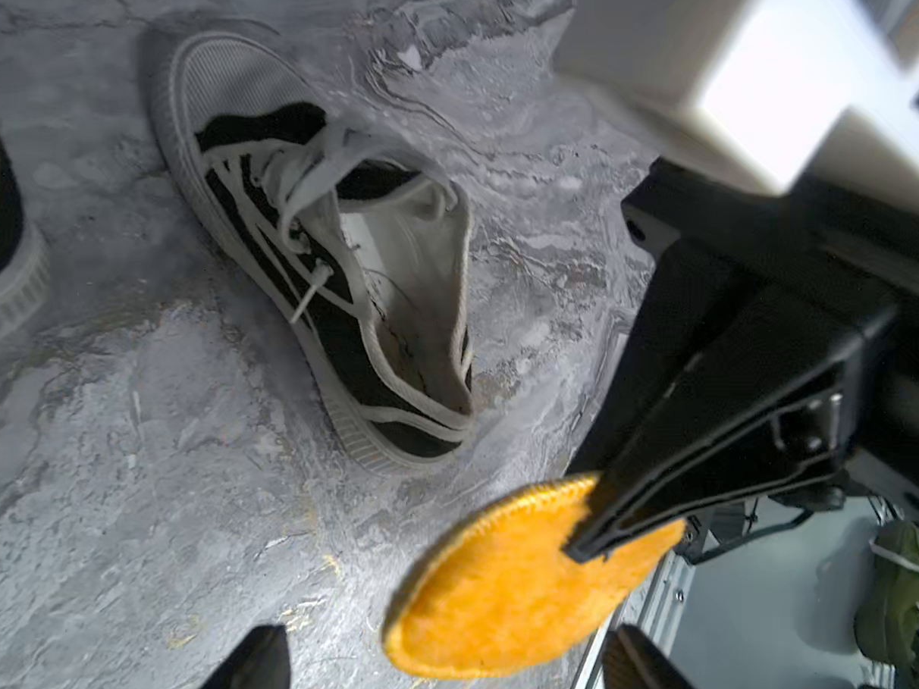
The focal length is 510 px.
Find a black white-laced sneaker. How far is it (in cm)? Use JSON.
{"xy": [283, 157], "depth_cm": 22.9}
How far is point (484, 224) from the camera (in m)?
0.394
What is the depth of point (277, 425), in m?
0.278
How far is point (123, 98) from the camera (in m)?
0.259
